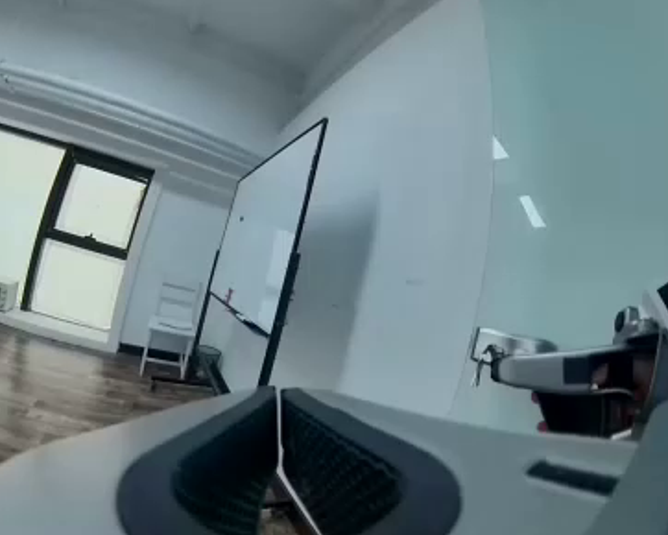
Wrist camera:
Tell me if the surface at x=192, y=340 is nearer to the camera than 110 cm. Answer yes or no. no
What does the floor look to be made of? Wood or wood-look planks
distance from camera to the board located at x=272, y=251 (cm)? 120.4 cm
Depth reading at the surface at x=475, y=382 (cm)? 56.4 cm
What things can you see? A rolling whiteboard, a white chair, windows, a wood-look floor, a glossy pale green panel, a dark and silver device at the right, and the gripper's jaws.
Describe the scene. The view is tilted, showing a bright room with white walls, a black-framed whiteboard on a stand, and a white chair near tall windows. A glossy pale green panel fills the upper right, with a dark and silver device in front of it. The gripper's dark jaws are close together at the bottom.
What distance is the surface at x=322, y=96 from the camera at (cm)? 203.0 cm
